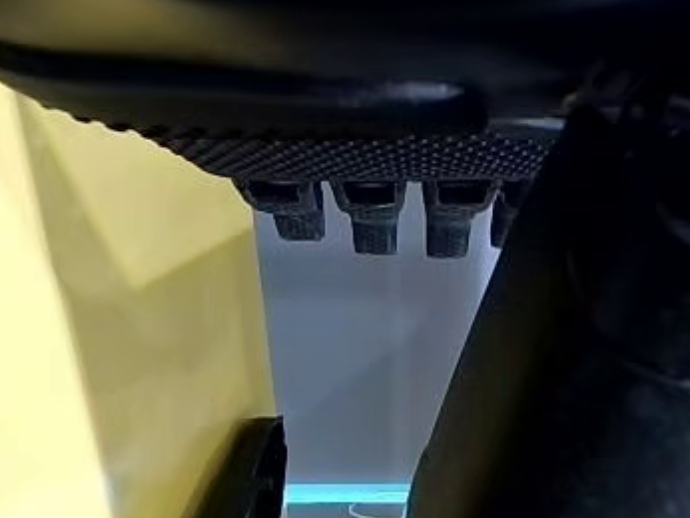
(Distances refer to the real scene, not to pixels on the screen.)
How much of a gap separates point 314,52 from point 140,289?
15.21 inches

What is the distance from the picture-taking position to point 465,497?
0.224 feet

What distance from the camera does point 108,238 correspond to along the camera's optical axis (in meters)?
0.385

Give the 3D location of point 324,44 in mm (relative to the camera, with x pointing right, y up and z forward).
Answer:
(-2, 18, 53)

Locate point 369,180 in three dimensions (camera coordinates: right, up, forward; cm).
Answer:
(0.5, 1.4, 10.9)

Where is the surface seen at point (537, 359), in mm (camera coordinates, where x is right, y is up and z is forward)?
(20, -10, 59)

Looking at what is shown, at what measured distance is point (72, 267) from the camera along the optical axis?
0.353 meters

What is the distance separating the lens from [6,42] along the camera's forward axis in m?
0.061

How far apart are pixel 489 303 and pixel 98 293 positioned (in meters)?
0.345

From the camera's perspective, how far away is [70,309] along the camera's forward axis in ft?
1.145

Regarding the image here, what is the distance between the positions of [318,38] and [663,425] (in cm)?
4.7

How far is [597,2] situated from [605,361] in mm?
31

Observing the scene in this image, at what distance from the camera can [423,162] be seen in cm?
9.5

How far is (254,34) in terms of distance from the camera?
5.3 cm

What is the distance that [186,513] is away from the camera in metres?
0.462

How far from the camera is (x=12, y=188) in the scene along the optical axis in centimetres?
31.3

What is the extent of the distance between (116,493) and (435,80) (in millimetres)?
393
